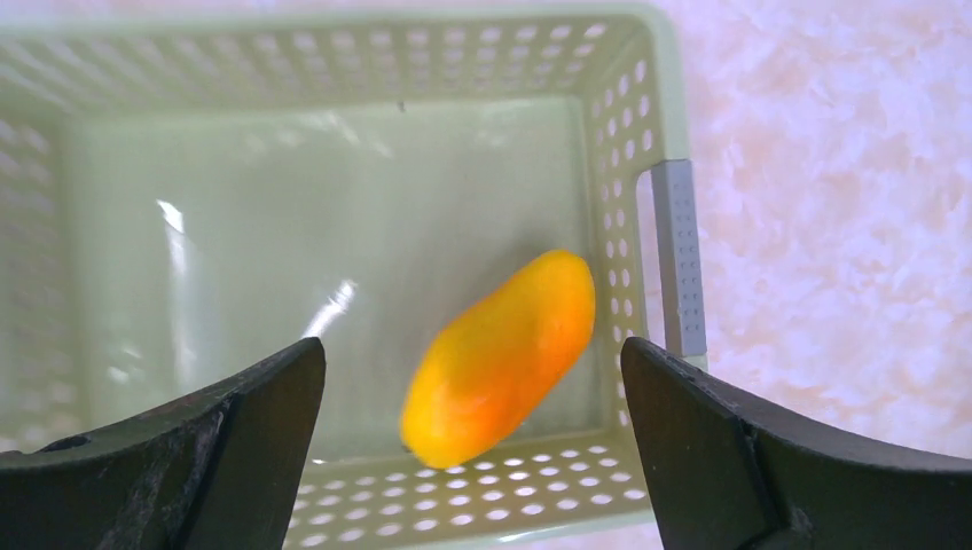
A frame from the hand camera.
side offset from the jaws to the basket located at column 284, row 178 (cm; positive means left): 10.2
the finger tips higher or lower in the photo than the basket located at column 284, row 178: lower
